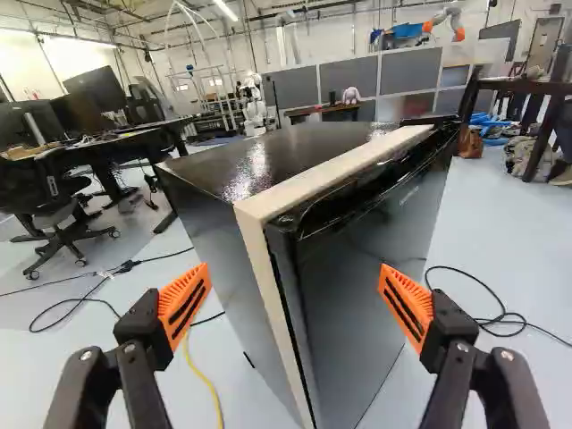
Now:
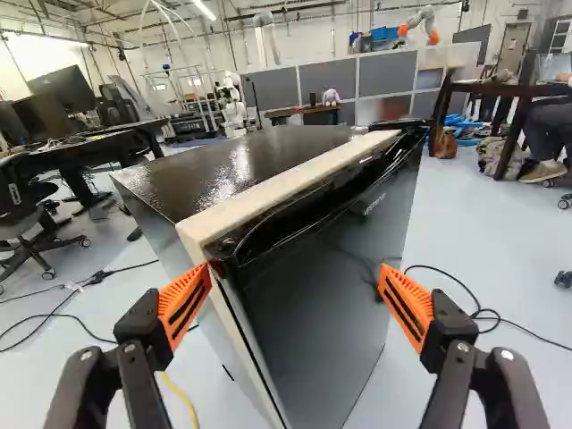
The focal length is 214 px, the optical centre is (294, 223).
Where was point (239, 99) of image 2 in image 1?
[259, 98]
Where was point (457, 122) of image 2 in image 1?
[483, 121]
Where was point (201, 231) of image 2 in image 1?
[260, 211]
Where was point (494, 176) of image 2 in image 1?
[523, 177]
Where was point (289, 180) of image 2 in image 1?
[331, 170]
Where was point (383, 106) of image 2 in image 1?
[405, 104]
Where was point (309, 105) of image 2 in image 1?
[329, 103]
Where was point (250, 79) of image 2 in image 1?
[271, 78]
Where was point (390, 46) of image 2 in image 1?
[413, 42]
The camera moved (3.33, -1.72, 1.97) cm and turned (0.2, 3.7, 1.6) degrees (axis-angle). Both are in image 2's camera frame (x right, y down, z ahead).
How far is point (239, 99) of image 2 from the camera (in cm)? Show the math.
In image 1: (259, 98)
Lens distortion: small
With the camera's turn undone = (259, 98) rotated by (-0.2, -3.7, -1.6) degrees = (241, 99)
Shift in x = 241 - 239 = 2 px, too small to triangulate
Depth by eye ≈ 257.7 cm
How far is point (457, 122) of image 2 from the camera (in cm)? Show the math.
In image 1: (483, 121)
Lens distortion: small
With the camera's turn undone = (483, 121) rotated by (-0.2, -3.7, -1.6) degrees = (457, 122)
Shift in x = 457 - 457 = 0 px, too small to triangulate
Depth by eye ≈ 294.0 cm
